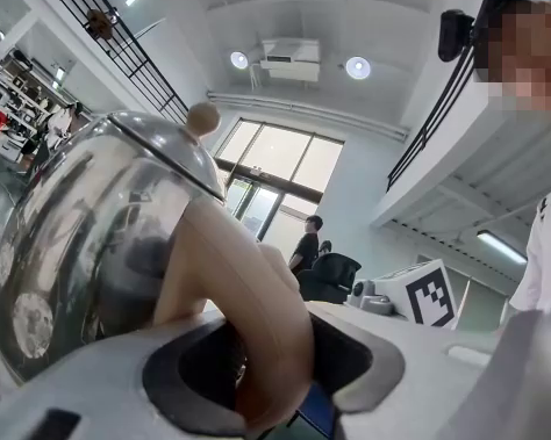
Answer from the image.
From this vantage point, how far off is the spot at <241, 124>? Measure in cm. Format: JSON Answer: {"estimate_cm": 514.0}
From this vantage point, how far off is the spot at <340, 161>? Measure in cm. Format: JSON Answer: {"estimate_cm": 405.3}
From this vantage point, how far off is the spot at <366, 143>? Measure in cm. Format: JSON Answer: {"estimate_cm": 401.6}
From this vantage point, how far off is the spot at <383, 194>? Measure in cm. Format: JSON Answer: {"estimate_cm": 364.7}
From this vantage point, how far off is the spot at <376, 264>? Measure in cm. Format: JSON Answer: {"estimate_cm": 336.3}
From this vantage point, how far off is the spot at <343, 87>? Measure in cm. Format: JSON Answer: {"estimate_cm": 386.1}
